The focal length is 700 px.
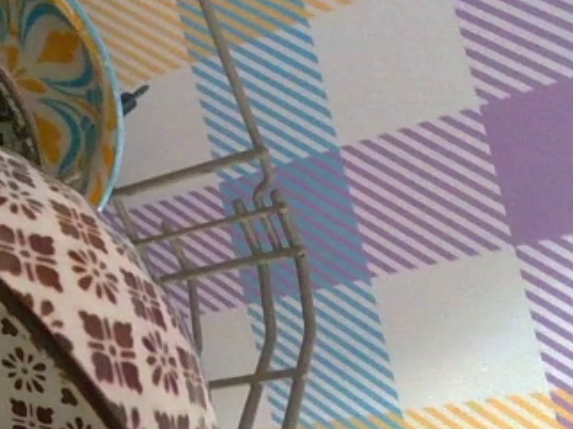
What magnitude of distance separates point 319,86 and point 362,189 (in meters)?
0.07

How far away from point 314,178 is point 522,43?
14.5 cm

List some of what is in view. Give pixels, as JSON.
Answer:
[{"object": "orange-and-teal swirled bowl", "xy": [11, 16]}]

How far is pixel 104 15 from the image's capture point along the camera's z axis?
0.52m

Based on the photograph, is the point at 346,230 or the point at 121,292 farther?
the point at 346,230

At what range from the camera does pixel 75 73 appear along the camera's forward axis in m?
0.24

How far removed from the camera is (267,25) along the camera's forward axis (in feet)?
1.58

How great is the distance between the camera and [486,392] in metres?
0.44

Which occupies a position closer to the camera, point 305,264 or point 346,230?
point 305,264

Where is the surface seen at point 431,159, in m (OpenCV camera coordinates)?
(0.088, -0.033, 0.451)

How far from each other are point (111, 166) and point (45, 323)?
0.612 feet

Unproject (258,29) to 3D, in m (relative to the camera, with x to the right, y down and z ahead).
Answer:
(-0.020, -0.124, 0.484)

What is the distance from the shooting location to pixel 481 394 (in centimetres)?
43.9

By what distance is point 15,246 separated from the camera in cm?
6.5

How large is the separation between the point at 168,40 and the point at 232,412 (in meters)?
0.27

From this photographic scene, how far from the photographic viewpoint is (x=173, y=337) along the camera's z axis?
8.3 cm

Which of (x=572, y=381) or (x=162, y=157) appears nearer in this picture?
(x=572, y=381)

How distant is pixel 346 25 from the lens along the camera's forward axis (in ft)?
1.53
